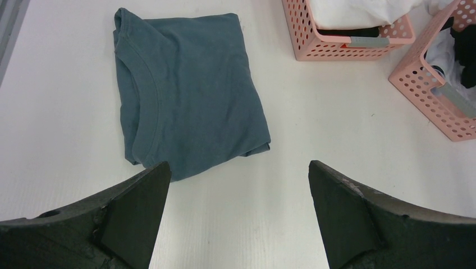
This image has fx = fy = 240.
**Question:** To lose sight of the pink basket at (x=316, y=47) as quickly as possible by panning, which way should the camera go, left or right?
A) right B) left
**Answer:** B

**Question:** Which image direction, left or right, takes a centred tool toward the pink basket at (x=316, y=47)?
A) right B) left
**Answer:** A

